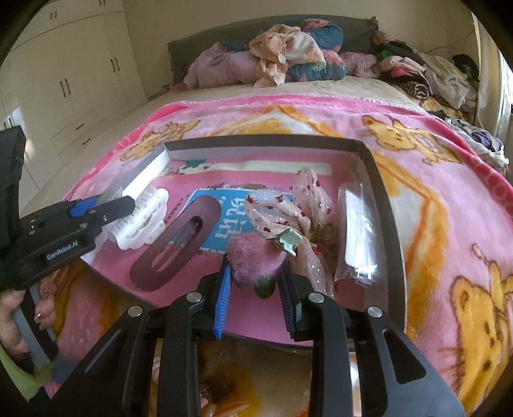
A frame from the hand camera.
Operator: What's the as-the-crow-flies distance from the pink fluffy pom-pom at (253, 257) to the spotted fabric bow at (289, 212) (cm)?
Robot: 4.0 cm
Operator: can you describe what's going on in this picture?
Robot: a black gripper is reaching into a dark-framed tray that sits on a bed with a colorful bear-print cover, and its jaws are around a fluffy pinkish ball. the tray also holds a few small accessories and a clear plastic packet. piles of clothes and bedding are heaped at the far end of the bed, and a hand is on the gripper's handle at the left.
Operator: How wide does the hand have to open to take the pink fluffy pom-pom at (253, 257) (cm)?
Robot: It's about 3.1 cm across.
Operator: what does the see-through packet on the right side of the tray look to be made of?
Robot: clear plastic
